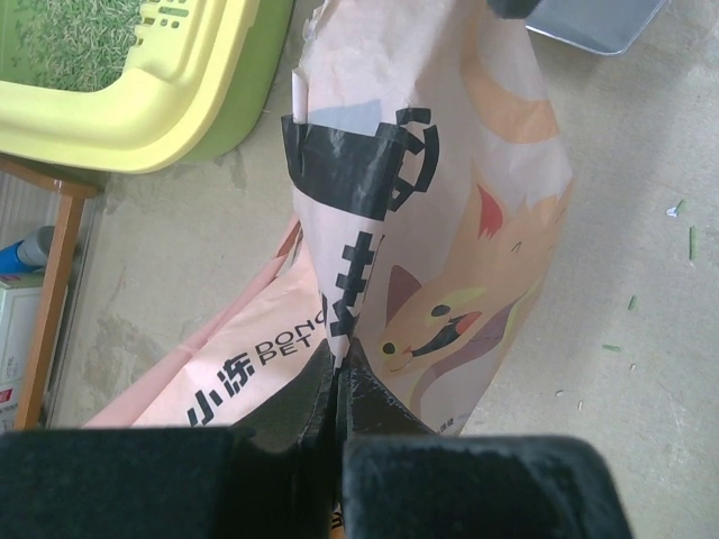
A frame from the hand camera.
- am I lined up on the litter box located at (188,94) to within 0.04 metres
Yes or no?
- No
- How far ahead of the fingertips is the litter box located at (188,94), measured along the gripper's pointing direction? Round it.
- 14 centimetres
